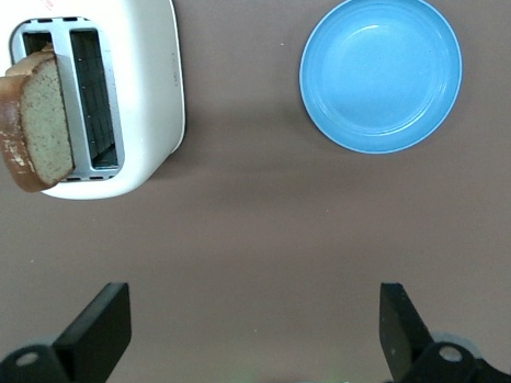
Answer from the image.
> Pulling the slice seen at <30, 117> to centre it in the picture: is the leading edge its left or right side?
Right
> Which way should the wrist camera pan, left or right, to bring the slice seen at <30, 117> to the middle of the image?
Left
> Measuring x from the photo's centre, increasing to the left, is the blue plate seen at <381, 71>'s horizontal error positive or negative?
Negative
